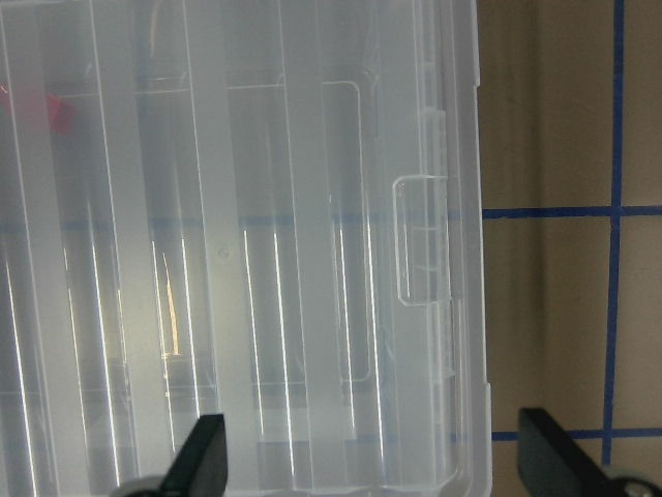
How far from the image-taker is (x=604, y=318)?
0.499 metres

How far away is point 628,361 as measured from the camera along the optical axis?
504 millimetres

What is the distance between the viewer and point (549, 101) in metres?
0.477

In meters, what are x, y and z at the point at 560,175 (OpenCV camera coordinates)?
(0.229, -0.074, 0.485)

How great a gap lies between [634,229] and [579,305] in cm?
9.5

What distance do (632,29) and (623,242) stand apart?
0.691ft

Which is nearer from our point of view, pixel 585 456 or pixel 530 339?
pixel 585 456

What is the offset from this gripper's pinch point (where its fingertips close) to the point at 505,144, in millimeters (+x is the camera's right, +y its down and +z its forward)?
(161, -162, 322)

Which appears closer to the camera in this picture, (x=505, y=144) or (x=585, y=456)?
(x=585, y=456)

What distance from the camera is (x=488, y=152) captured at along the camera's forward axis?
48.3cm

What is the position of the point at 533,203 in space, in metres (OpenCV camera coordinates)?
(0.203, -0.046, 0.488)

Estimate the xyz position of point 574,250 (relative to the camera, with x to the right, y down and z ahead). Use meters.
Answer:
(0.247, 0.002, 0.493)

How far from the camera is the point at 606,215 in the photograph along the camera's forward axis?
1.603 ft

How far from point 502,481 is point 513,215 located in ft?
0.943

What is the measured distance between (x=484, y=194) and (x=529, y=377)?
0.654 feet

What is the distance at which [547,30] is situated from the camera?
47.0 cm

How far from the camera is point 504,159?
1.588ft

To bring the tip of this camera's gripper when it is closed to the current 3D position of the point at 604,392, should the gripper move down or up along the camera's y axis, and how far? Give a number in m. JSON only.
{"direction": "down", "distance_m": 0.095}

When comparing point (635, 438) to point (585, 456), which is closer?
point (585, 456)

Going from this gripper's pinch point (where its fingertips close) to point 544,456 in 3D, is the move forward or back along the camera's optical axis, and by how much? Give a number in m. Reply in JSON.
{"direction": "back", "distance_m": 0.034}

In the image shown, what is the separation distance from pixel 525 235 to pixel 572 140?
0.344 ft

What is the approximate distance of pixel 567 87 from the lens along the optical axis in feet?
1.561

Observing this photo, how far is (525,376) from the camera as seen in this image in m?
0.507

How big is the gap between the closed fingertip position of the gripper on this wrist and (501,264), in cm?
37.4

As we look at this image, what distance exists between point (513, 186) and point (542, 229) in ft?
0.174
